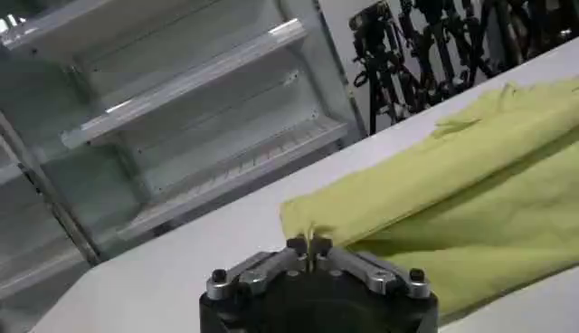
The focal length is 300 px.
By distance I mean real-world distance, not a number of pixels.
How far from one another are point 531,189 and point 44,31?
1.29m

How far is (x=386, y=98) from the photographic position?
1162 mm

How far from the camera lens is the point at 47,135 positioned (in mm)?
973

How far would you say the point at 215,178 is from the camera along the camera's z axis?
3.799 feet

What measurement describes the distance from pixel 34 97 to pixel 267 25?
920 millimetres

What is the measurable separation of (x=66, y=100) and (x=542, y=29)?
1825 millimetres

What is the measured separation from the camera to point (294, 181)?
0.56m

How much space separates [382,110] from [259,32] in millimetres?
656

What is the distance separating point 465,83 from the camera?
1244mm

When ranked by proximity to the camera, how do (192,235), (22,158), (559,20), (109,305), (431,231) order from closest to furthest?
(431,231)
(109,305)
(192,235)
(22,158)
(559,20)

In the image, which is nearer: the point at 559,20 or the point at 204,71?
the point at 204,71

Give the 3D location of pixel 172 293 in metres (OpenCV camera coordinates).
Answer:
(-0.150, 0.156, 0.377)

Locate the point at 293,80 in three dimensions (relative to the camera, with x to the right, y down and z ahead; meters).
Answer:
(0.014, -0.412, 1.363)

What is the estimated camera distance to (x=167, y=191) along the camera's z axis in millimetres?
1336

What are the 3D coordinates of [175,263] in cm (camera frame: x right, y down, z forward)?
(-17.5, 14.2, 45.4)

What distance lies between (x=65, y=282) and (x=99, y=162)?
1.848 feet

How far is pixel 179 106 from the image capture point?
4.358 ft

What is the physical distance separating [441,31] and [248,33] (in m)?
0.80

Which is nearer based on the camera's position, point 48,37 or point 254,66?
point 48,37

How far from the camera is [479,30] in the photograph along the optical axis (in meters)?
1.29

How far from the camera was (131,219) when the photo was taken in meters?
1.18

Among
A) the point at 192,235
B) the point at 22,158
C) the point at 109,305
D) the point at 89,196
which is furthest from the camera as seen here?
the point at 89,196

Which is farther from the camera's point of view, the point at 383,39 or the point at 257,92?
the point at 257,92
